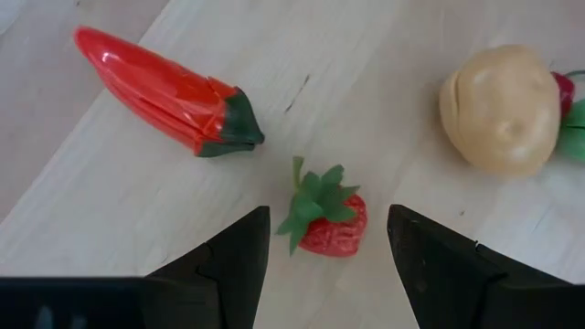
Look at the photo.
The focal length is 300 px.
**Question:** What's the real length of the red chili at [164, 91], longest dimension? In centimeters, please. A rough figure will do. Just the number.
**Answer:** 6

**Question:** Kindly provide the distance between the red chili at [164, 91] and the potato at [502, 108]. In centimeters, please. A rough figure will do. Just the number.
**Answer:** 13

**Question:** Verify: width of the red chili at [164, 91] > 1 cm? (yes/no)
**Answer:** yes

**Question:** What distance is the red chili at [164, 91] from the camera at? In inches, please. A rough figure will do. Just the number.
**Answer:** 4

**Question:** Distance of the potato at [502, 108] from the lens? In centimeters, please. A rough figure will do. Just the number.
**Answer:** 12

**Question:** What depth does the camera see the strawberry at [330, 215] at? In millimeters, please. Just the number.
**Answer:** 110

